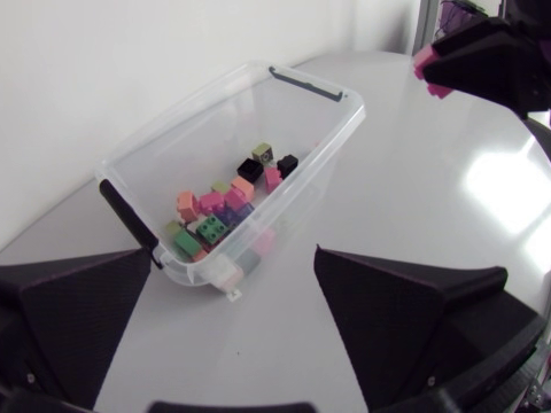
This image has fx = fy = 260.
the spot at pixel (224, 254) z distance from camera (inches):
7.4
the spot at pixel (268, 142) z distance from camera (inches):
17.8
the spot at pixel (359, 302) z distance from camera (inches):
3.3
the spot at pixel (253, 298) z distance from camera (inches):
13.2
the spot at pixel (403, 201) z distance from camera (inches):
16.3
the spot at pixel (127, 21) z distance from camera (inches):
12.4
